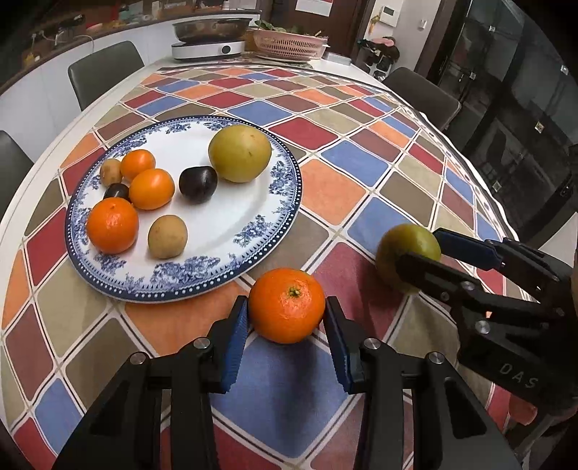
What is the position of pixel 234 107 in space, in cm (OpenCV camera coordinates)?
(-7.4, -19.6, 26.6)

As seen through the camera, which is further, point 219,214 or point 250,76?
point 250,76

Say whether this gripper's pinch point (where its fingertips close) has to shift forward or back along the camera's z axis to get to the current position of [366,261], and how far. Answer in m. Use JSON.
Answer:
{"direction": "forward", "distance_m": 0.031}

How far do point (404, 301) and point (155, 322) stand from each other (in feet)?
0.566

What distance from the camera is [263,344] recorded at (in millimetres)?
119

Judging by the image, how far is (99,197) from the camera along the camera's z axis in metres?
0.144

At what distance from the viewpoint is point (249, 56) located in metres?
0.517

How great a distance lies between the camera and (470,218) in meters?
0.233

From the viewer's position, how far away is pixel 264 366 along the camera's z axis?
0.112m

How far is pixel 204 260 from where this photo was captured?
130 mm

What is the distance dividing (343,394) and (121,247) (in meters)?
0.167

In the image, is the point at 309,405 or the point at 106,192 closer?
the point at 309,405

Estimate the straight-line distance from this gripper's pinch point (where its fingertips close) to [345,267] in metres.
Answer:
0.053

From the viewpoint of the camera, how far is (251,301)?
10.4 centimetres

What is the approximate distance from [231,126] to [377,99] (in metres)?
0.468

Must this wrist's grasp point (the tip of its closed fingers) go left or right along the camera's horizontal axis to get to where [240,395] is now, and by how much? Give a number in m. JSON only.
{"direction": "left", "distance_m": 0.025}

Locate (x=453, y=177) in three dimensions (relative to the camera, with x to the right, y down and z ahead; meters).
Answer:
(0.285, -0.117, 0.288)

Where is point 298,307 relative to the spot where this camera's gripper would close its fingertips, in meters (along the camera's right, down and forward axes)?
(0.006, -0.007, -0.034)

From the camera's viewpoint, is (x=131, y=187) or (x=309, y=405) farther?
(x=131, y=187)

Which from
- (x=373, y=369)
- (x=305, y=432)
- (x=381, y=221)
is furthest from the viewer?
(x=381, y=221)

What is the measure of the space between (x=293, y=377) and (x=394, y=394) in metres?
0.075

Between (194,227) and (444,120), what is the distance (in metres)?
0.721

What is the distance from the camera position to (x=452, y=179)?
281 millimetres

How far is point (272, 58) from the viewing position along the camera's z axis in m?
0.498

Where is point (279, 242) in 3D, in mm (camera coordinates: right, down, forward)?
(-5, -2, 143)

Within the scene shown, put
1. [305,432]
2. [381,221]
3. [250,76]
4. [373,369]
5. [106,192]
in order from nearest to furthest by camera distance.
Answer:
1. [373,369]
2. [305,432]
3. [106,192]
4. [381,221]
5. [250,76]

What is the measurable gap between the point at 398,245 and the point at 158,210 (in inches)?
7.04
